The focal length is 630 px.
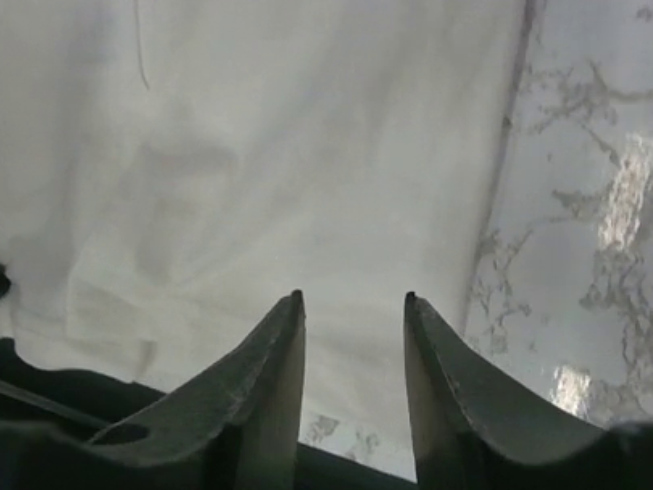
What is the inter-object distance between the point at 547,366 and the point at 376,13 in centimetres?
12.4

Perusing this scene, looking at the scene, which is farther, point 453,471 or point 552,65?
point 552,65

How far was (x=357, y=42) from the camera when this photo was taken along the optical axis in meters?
0.195

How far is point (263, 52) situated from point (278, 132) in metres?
0.027

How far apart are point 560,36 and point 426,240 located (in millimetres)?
74

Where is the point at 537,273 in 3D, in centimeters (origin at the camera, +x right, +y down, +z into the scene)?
(6.6, 0.9, 19.3)

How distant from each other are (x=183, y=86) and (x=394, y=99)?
76 mm

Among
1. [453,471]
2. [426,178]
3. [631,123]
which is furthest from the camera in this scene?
[426,178]

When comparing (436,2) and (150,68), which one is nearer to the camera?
(436,2)

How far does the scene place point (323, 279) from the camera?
0.719 ft

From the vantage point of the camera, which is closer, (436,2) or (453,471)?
(453,471)

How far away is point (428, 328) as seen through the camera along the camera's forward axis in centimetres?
11.9

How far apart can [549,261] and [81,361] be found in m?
0.185

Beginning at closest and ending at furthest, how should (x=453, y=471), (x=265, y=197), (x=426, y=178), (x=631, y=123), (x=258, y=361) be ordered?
(x=453, y=471) → (x=258, y=361) → (x=631, y=123) → (x=426, y=178) → (x=265, y=197)

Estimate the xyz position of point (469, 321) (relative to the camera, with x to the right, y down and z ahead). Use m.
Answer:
(0.047, 0.025, 0.205)

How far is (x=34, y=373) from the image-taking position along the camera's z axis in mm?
281

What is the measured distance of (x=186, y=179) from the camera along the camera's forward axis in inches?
8.99

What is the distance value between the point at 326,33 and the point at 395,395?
0.407ft

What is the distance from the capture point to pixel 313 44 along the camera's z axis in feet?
0.656

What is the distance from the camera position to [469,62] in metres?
0.185

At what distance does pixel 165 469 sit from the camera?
0.046m

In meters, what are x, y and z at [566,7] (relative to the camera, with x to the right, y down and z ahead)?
(0.068, -0.067, 0.172)

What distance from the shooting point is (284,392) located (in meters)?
0.103
